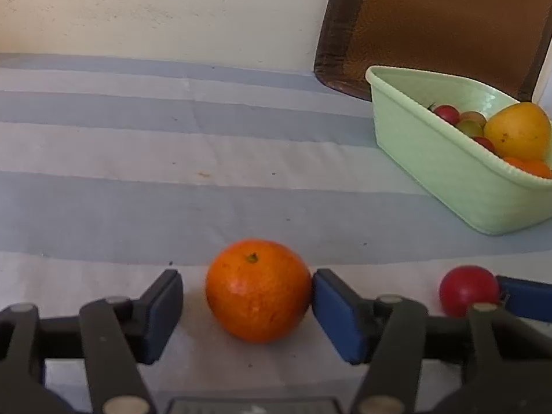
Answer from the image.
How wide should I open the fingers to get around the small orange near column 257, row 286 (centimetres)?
Around 3.7 cm across.
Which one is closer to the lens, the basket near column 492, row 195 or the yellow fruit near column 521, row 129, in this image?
The basket is the nearer one.
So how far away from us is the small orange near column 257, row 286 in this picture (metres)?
0.143 m.
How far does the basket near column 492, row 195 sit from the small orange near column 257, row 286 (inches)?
About 6.3 in apart.
